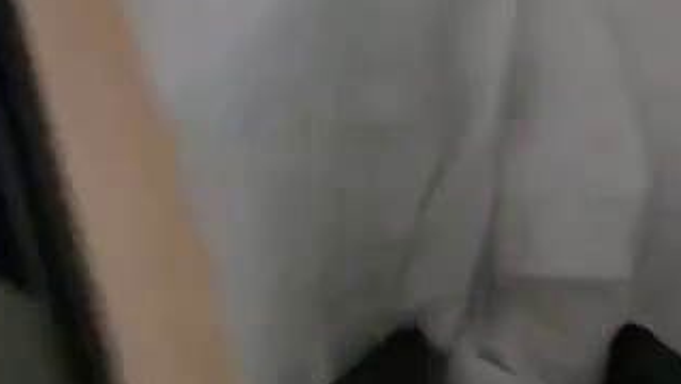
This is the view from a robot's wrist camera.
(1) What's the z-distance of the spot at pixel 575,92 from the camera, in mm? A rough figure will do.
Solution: 99
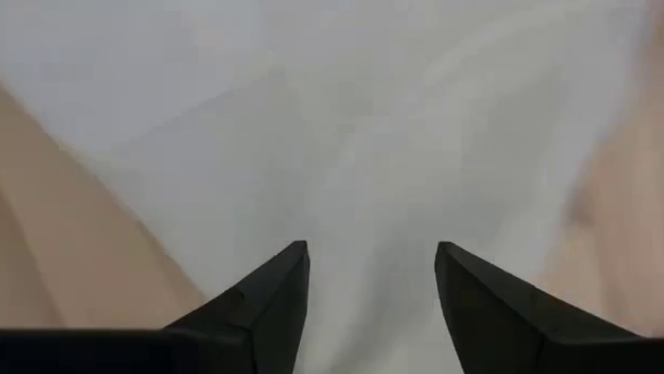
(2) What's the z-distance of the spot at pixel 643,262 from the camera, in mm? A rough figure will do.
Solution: 216
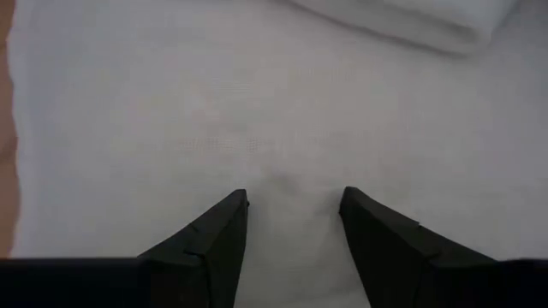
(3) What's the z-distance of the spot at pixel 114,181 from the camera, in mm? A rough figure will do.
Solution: 128
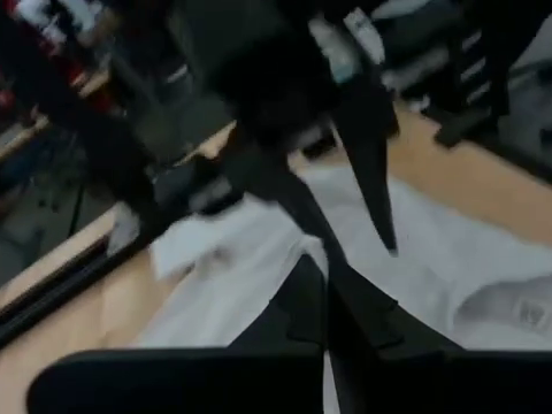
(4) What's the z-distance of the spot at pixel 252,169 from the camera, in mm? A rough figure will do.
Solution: 200
